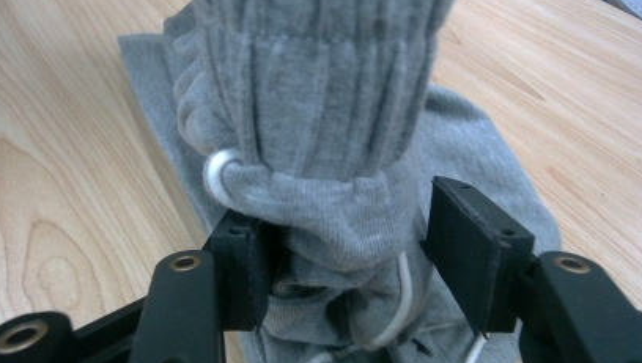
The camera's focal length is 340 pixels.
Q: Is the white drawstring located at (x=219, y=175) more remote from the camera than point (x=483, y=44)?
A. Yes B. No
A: B. No
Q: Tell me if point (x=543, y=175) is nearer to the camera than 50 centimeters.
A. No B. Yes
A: B. Yes
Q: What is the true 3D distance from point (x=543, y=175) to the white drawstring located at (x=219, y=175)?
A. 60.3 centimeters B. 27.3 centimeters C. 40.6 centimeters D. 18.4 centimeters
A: D. 18.4 centimeters
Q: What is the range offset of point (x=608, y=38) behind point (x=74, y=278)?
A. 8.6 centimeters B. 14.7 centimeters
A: B. 14.7 centimeters
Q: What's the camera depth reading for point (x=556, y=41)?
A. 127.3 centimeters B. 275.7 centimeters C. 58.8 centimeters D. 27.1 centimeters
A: D. 27.1 centimeters
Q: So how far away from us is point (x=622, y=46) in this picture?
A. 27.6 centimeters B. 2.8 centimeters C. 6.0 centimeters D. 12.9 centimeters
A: A. 27.6 centimeters
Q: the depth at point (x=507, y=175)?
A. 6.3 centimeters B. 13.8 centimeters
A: B. 13.8 centimeters
